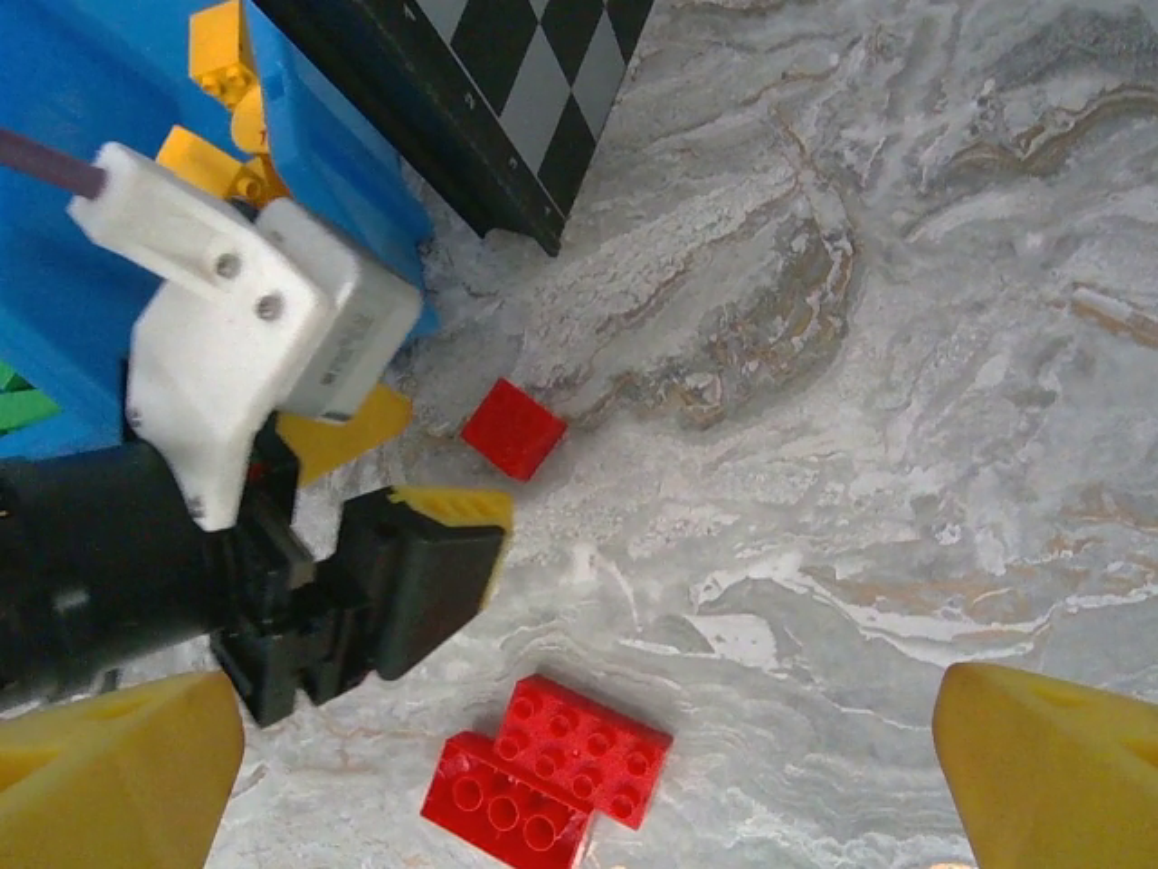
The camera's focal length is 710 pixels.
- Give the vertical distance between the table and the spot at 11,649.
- It's 180 millimetres up.
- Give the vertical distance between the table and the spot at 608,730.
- It's 19 millimetres up.
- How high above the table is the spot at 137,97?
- It's 33 millimetres up.
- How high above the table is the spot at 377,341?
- It's 145 millimetres up.
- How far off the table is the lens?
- It's 293 millimetres up.
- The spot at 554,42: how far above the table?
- Its height is 67 millimetres.
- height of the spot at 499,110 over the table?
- It's 83 millimetres up.
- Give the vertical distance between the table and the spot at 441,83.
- It's 116 millimetres up.
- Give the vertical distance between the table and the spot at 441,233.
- Its height is 0 millimetres.
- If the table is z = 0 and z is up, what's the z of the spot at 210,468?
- Its height is 158 millimetres.
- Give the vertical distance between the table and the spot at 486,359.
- Its height is 0 millimetres.
